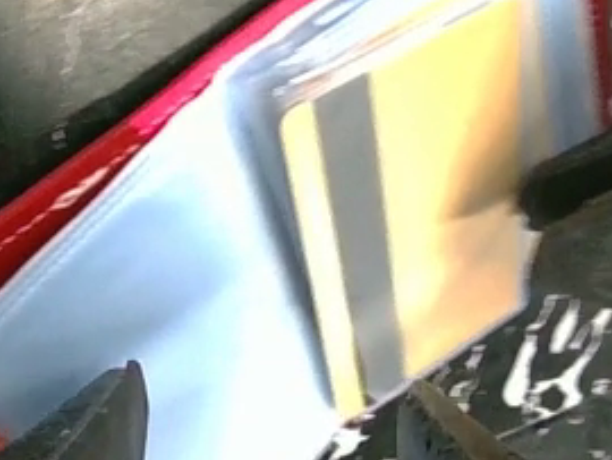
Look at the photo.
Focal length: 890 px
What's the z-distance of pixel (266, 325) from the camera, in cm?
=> 17.7
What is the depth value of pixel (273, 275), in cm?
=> 17.3
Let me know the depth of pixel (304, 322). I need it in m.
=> 0.183
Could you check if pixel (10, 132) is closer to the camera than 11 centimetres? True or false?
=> False
